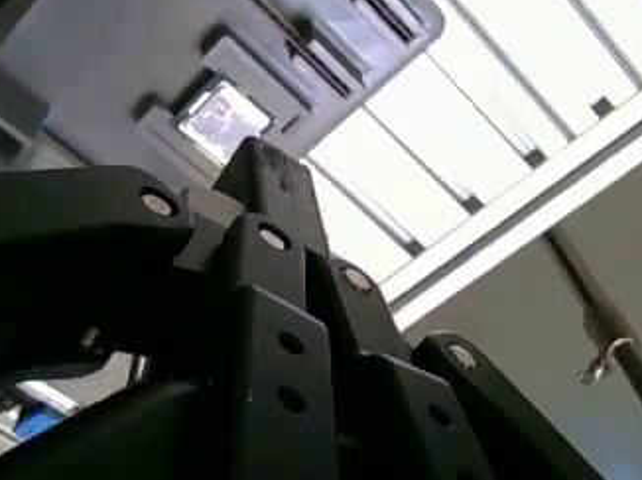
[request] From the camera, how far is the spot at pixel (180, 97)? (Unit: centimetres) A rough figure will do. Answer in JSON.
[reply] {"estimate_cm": 36}
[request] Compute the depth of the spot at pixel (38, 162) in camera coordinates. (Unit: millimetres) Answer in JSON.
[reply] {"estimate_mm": 343}
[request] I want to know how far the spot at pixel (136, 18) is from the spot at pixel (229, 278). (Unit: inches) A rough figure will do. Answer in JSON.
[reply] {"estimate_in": 10}
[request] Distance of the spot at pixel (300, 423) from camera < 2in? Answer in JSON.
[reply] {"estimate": false}
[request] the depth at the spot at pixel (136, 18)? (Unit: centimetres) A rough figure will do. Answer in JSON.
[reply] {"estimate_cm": 34}
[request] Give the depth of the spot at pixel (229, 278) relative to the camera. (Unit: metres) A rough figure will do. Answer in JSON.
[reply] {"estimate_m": 0.11}
